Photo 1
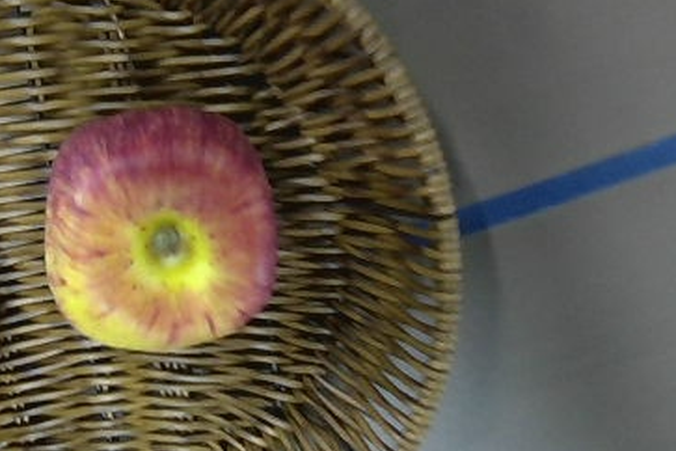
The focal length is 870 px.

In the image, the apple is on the left.
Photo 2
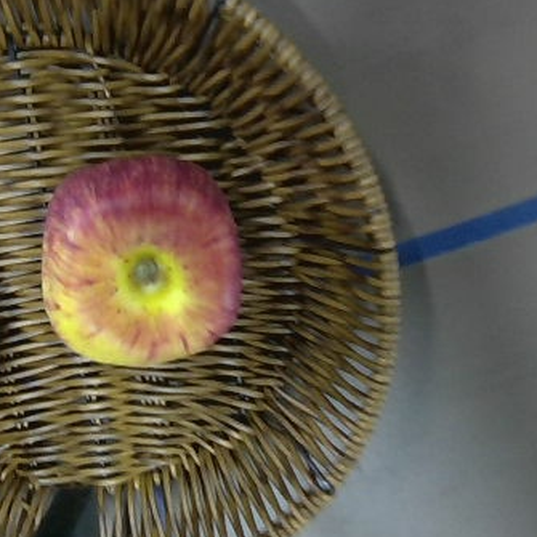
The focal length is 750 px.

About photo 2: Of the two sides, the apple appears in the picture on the left.
